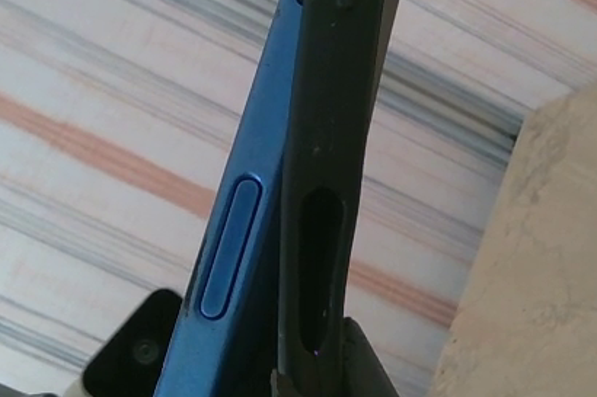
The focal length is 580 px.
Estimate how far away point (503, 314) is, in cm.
57.0
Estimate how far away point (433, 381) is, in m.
0.648
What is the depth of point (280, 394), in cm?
7.0
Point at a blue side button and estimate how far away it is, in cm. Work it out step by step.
Location: (232, 245)
Opposite edges: (209, 317), (251, 179)
Apparent span = √((251 - 209)² + (317 - 179)²) = 144 px
Real span ≈ 2.0 cm
Distance from the camera = focal length · real span / apparent span = 580 · 2.0 / 144 = 8.1 cm
